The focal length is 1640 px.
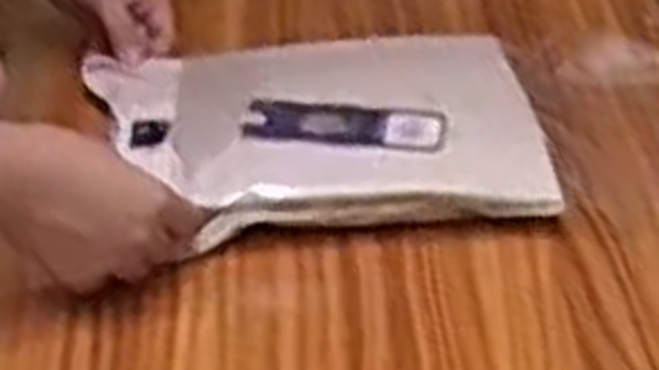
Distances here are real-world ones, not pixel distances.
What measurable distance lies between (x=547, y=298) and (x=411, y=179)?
116 millimetres

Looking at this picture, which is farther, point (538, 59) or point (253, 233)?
point (538, 59)

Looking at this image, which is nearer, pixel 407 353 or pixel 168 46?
pixel 407 353

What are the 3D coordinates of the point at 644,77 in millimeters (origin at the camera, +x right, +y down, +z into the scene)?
(215, -73, 1125)

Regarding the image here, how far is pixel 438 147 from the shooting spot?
38.24 inches

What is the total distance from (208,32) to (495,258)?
0.337 metres

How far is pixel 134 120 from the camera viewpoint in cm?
101.0

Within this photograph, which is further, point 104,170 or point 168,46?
point 168,46

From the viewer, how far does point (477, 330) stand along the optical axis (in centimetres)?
84.5

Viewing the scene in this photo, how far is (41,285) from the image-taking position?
2.849 feet

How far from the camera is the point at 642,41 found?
1.182 meters

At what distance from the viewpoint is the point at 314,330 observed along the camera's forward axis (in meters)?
0.862

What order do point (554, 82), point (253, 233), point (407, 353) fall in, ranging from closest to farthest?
point (407, 353), point (253, 233), point (554, 82)

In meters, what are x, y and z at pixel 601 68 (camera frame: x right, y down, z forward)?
(0.187, -0.080, 1.131)

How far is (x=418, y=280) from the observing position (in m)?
0.893

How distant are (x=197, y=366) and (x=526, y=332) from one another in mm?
171

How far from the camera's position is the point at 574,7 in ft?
4.010

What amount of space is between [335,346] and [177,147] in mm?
183

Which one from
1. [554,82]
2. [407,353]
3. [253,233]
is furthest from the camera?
[554,82]

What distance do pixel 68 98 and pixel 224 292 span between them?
215 mm

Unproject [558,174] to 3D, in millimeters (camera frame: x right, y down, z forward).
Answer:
(138, -6, 989)

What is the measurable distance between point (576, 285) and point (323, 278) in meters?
0.140

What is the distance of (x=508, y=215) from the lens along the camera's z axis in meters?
0.952
